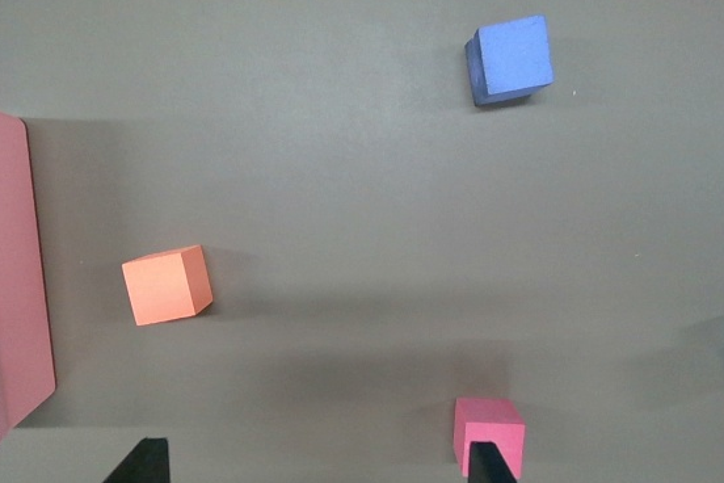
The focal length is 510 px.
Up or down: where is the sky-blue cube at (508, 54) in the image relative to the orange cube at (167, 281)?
up
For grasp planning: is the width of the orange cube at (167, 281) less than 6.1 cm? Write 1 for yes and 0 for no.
0
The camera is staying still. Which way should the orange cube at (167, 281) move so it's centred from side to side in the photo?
right
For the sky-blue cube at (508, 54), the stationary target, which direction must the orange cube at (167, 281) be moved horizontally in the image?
right
